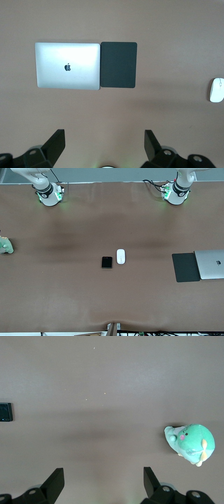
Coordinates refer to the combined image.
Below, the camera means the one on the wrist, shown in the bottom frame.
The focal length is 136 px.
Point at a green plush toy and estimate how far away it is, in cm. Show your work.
Pixel: (190, 443)
Endpoints: (178, 426), (208, 457)
Size in the image = sqrt((208 - 178)^2 + (457 - 426)^2) = 43 px
Actual size: about 14.2 cm
Depth = focal length * actual size / size in the image = 136 * 14.2 / 43 = 44.9 cm
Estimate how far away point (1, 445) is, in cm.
64.6
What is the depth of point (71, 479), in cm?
65.7
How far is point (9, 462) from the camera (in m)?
0.662
